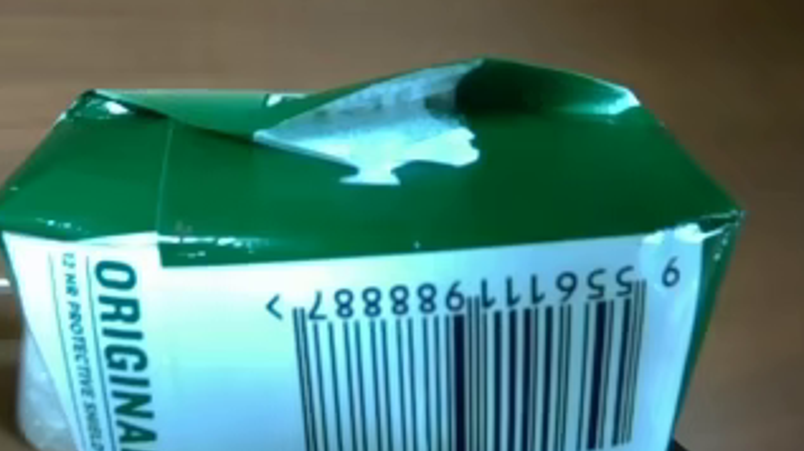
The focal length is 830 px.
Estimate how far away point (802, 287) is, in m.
0.63
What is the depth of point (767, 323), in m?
0.60
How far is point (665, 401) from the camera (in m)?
0.06
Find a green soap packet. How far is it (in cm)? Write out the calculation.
Location: (366, 282)
Opposite edges: (29, 326), (703, 326)
Size in the image = 703 - 29 = 674 px
Physical size ≈ 4.9 cm
Depth = focal length * physical size / size in the image = 830 * 4.9 / 674 = 6.0 cm
